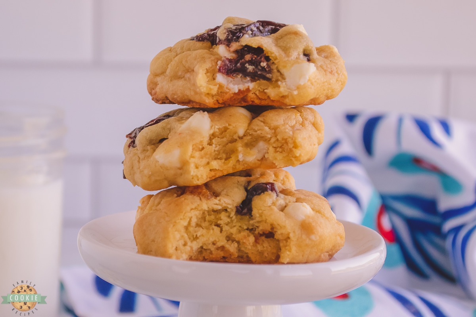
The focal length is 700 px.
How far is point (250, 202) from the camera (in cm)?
24.2
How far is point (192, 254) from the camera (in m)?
0.239
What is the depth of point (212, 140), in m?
0.240
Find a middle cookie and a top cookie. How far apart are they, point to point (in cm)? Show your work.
Middle cookie: pixel (219, 143), depth ≈ 24.1 cm
Top cookie: pixel (247, 67), depth ≈ 23.7 cm
Difference across the image ≈ 2.7 cm
Depth difference = 24.1 − 23.7 = 0.4 cm
Total distance = √(difference across the image² + depth difference²) = √(2.7² + 0.4²) = 2.7 cm
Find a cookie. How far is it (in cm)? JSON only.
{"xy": [239, 222], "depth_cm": 24.2}
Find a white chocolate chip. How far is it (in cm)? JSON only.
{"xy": [233, 83], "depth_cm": 23.7}
